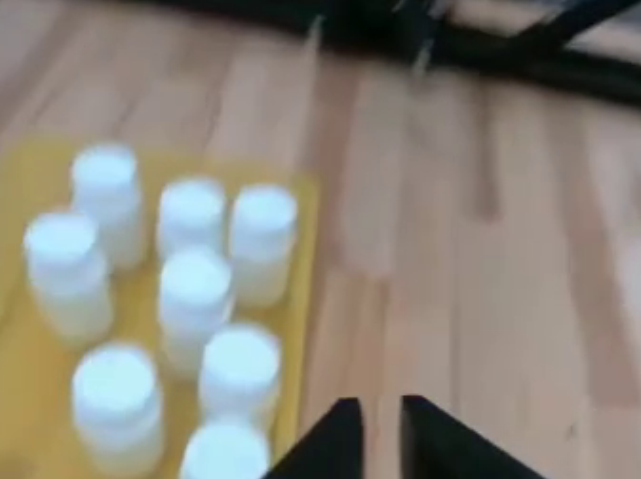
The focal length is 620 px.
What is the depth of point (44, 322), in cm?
36.6
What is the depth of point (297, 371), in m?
0.370
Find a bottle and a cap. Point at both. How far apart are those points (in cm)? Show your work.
Bottle: at (67, 263), depth ≈ 30.7 cm
Cap: at (240, 369), depth ≈ 28.3 cm
Difference across the image ≈ 10.4 cm
Depth difference = 30.7 - 28.3 = 2.4 cm
Total distance = sqrt(difference across the image^2 + depth difference^2) = sqrt(10.4^2 + 2.4^2) = 10.7 cm
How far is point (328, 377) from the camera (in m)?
0.376
